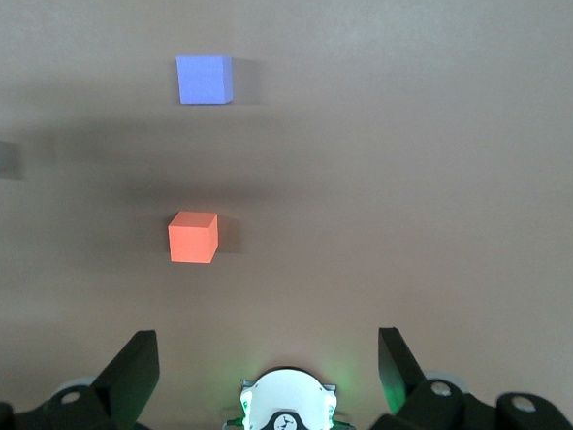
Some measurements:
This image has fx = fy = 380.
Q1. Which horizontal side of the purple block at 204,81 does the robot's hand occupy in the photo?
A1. Right.

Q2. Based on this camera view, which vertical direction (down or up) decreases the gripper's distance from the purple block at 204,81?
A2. Up.

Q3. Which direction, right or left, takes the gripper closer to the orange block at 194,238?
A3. Left.

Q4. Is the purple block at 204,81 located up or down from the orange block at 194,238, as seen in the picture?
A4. Up.

